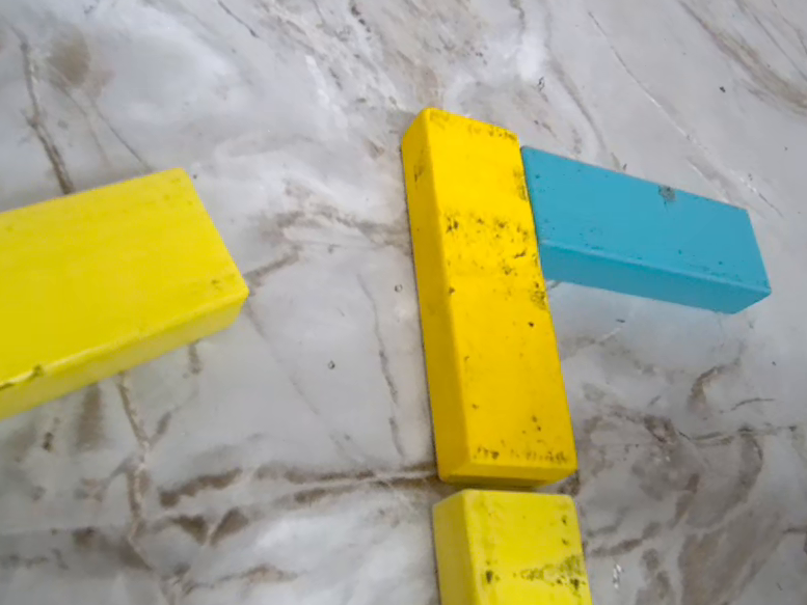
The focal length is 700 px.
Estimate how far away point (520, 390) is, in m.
0.160
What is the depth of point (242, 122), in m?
0.171
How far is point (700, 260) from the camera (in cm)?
20.5
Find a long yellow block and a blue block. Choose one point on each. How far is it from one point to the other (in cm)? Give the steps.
Long yellow block: at (484, 310), depth ≈ 16.4 cm
Blue block: at (637, 237), depth ≈ 19.6 cm
Difference across the image ≈ 5.4 cm
Depth difference = 19.6 - 16.4 = 3.2 cm
Straight-line distance = √(difference across the image² + depth difference²) = √(5.4² + 3.2²) = 6.3 cm
